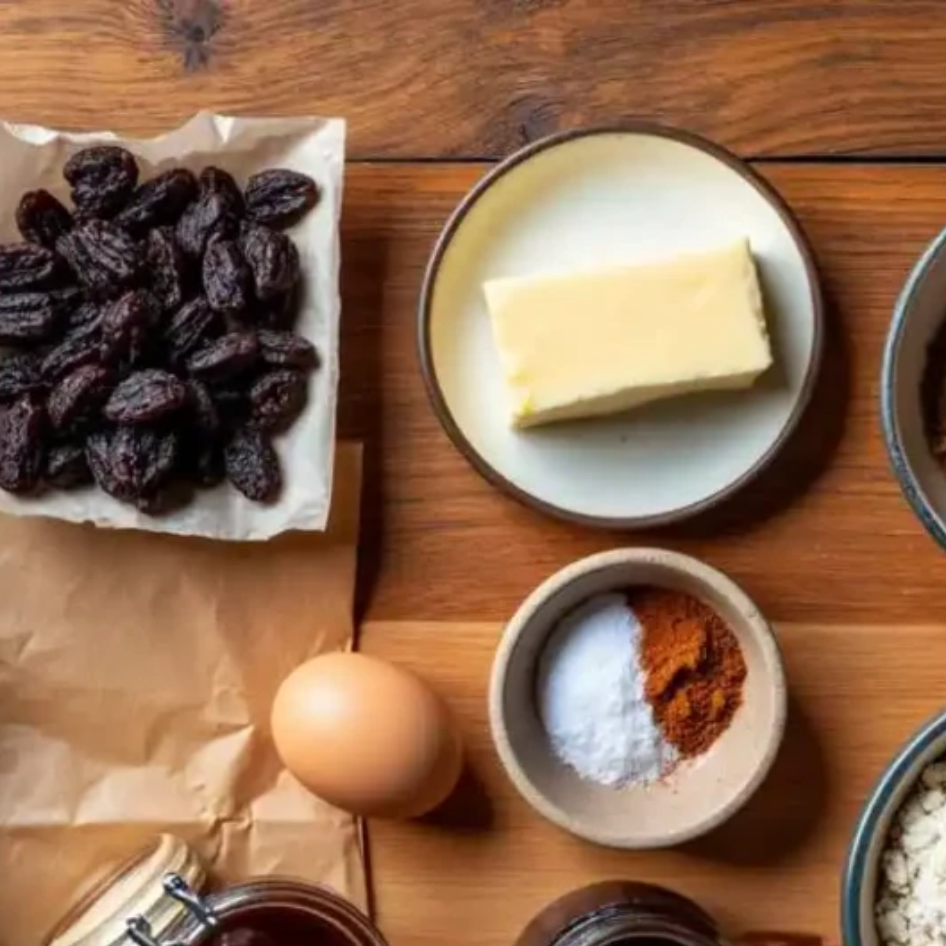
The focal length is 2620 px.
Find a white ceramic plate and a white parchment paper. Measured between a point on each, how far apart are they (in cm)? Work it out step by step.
White ceramic plate: pixel (603, 229), depth ≈ 81.5 cm
White parchment paper: pixel (315, 319), depth ≈ 81.1 cm
Difference across the image ≈ 9.4 cm
Depth difference = 81.5 − 81.1 = 0.4 cm
Total distance = √(difference across the image² + depth difference²) = √(9.4² + 0.4²) = 9.4 cm
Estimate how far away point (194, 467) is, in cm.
80.9
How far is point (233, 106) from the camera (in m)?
0.82
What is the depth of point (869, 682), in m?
0.82
